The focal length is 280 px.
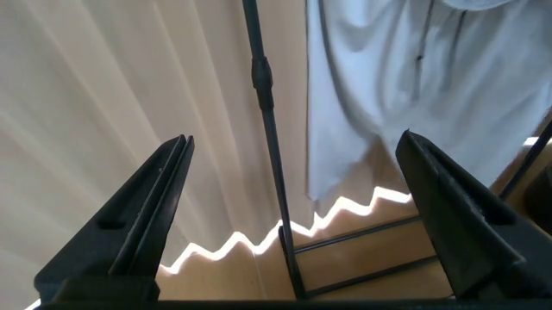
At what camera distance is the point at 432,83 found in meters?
0.51

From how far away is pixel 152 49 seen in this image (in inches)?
22.45

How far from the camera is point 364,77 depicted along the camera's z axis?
583 mm

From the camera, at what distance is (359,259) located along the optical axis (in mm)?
1107

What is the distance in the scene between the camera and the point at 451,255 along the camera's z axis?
0.14 metres

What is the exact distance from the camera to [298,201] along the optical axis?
3.552 ft

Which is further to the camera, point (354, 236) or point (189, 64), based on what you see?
point (354, 236)

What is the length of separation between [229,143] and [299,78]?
266mm

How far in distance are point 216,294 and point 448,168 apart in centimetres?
111.3

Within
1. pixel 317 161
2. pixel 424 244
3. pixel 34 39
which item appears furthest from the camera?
pixel 424 244

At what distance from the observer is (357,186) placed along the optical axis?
1.13 metres

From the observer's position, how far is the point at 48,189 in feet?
2.46

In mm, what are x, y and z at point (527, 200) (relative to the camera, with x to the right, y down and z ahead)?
(1037, 182, 1130)

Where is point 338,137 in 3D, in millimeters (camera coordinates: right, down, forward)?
(186, -50, 784)

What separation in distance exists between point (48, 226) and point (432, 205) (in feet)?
3.40

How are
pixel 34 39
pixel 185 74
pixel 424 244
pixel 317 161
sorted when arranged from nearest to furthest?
pixel 34 39
pixel 185 74
pixel 317 161
pixel 424 244

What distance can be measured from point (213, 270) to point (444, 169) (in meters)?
1.15

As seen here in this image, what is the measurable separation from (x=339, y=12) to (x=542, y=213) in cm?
114.8

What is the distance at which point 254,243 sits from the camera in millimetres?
1193

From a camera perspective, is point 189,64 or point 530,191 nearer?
point 189,64

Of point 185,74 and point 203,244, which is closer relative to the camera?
point 185,74

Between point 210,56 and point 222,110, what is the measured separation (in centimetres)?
14.9

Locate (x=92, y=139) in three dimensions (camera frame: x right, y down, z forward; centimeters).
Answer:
(-43.4, -3.8, 68.8)
